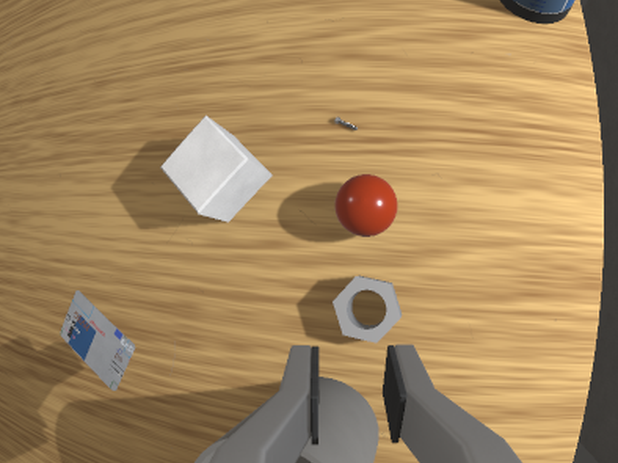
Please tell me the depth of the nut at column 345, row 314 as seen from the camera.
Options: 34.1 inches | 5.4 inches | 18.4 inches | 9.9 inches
9.9 inches
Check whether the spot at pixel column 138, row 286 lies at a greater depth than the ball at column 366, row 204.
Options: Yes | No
Yes
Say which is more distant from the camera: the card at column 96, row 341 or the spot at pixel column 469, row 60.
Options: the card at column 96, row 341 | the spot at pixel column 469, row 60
the card at column 96, row 341
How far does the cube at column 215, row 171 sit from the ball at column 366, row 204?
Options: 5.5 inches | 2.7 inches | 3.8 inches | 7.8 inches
3.8 inches
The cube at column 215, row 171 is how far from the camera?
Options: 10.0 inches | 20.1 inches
10.0 inches
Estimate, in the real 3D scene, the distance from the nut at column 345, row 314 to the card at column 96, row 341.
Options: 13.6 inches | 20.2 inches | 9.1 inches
9.1 inches
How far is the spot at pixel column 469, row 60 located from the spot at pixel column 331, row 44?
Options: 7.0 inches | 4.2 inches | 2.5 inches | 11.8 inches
4.2 inches
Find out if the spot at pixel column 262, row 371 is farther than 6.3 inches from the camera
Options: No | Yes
Yes
